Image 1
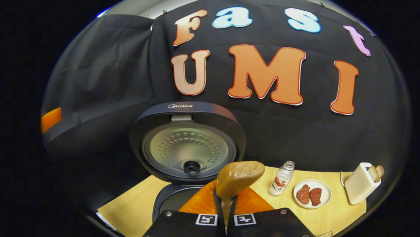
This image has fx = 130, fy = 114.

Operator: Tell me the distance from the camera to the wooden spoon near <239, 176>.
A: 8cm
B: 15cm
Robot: A
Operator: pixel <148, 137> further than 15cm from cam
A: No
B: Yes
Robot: B
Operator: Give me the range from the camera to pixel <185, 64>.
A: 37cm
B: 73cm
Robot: B
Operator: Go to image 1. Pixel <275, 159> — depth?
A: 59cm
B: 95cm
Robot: A
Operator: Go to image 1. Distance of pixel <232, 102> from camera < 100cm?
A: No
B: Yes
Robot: B
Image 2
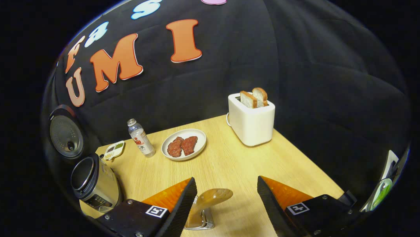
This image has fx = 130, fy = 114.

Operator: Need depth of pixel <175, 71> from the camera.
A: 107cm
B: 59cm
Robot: B
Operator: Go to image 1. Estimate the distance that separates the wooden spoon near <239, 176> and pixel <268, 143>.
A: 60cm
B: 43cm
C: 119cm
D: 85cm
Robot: A
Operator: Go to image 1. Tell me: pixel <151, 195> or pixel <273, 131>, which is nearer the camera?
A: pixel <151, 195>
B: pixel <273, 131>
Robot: A
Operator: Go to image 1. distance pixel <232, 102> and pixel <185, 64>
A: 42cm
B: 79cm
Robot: A
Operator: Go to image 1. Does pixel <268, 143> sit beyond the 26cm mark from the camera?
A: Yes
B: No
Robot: A
